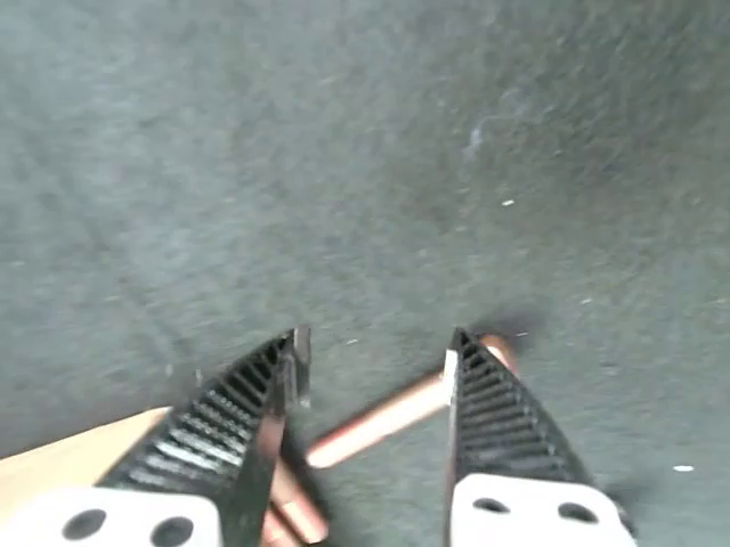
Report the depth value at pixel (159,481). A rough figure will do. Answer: 3 inches
